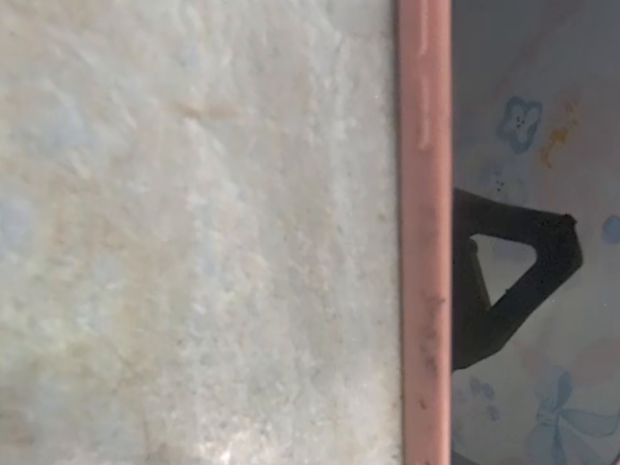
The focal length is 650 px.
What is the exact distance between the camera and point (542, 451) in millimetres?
154

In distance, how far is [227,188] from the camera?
0.099 metres

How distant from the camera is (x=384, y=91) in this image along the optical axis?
0.387 feet

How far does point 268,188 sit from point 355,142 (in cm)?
1.9

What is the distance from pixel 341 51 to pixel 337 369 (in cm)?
5.1

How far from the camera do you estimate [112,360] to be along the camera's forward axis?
0.089 metres

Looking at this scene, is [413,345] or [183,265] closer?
[183,265]

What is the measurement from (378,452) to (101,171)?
7.4cm

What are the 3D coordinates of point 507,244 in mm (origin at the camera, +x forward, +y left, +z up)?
(137, -40, -4)

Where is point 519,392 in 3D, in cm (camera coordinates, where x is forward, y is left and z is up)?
(14.5, -4.6, -3.5)

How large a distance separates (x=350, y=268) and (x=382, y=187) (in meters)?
0.015

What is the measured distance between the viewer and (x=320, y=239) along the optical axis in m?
0.111

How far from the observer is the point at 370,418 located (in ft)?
0.400

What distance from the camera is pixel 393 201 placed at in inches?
4.79

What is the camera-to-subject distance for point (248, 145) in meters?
0.102

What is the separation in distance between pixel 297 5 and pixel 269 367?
5.4cm

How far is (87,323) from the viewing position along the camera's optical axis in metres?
0.087

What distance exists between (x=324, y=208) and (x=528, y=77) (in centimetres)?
5.2

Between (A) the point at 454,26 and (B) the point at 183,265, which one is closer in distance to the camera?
(B) the point at 183,265

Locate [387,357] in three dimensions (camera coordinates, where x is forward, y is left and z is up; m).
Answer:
(0.124, -0.014, -0.023)
